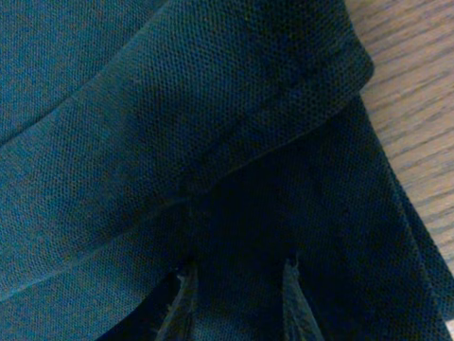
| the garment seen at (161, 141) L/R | left |
